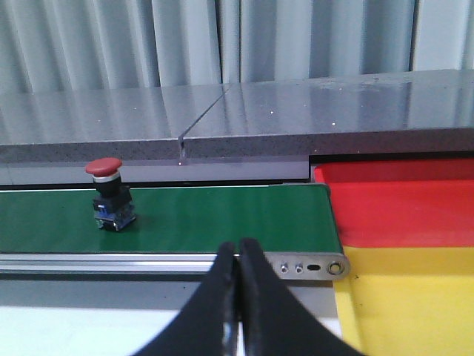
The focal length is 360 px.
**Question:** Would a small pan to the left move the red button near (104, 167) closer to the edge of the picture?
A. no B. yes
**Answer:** A

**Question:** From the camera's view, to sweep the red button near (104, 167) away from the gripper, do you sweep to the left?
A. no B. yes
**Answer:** B

